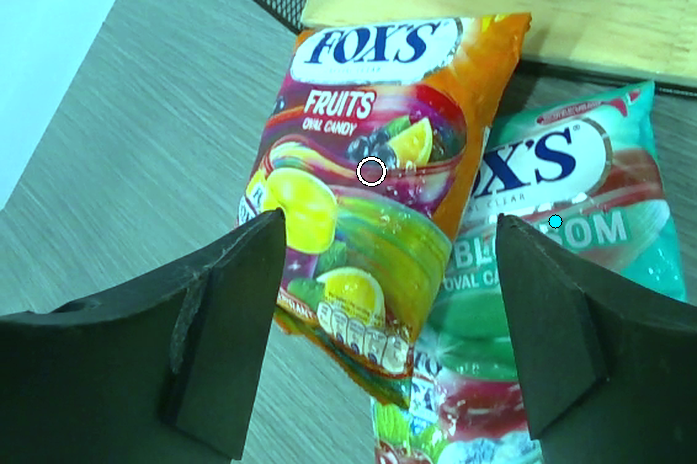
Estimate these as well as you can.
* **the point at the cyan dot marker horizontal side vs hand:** right
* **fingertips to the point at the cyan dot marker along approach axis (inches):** 0.3
